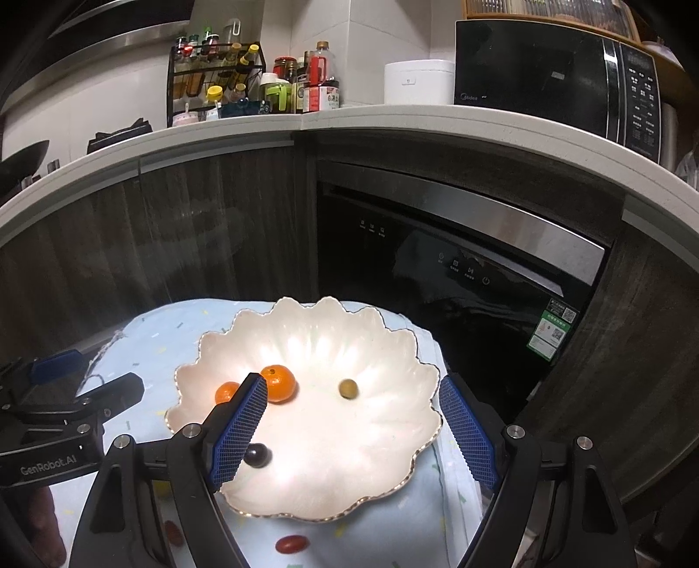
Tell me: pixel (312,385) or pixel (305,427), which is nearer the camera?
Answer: pixel (305,427)
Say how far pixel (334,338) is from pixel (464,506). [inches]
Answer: 10.2 inches
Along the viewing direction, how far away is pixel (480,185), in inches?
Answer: 11.8 inches
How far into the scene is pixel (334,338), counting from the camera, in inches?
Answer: 13.9 inches
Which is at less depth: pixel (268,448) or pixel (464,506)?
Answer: pixel (464,506)
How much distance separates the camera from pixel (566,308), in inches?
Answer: 10.0 inches
